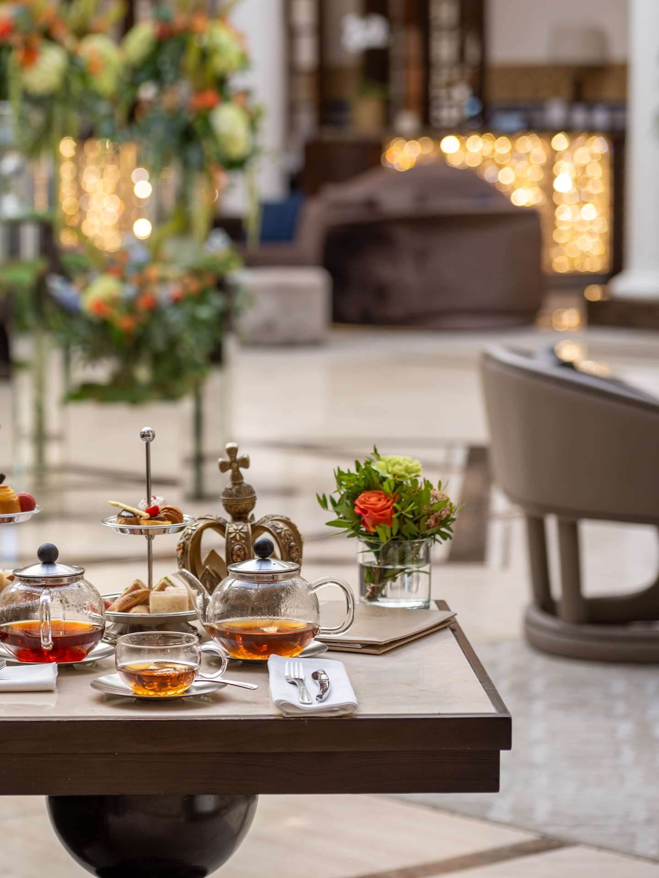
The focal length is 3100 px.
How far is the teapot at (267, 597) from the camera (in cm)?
381.7
